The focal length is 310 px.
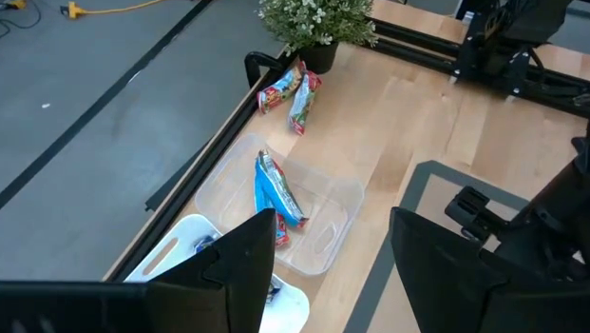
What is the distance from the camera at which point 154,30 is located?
6.771ft

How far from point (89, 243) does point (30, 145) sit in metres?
0.729

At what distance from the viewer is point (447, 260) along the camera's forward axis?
68 millimetres

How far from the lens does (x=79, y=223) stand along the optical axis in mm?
1398

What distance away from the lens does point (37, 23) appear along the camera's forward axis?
2.136 metres

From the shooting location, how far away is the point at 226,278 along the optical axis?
6.0cm

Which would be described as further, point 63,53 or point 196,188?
point 63,53

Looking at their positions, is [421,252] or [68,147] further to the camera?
[68,147]

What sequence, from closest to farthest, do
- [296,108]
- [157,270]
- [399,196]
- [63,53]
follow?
[157,270] < [399,196] < [296,108] < [63,53]

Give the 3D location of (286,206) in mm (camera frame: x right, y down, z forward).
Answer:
(-13, 59, 448)

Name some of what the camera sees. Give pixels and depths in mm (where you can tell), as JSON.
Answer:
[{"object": "clear tray", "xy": [320, 245]}, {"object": "white tray", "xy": [174, 255], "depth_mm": 410}]

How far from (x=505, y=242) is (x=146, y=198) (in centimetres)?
145.8

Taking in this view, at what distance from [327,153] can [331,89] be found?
0.150 meters

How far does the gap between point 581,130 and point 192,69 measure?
1.820m

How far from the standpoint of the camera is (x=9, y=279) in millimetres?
1284

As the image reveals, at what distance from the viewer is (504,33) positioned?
19.85 inches

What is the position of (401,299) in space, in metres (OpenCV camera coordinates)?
(0.145, 0.180, 0.415)

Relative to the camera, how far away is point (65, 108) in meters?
1.741
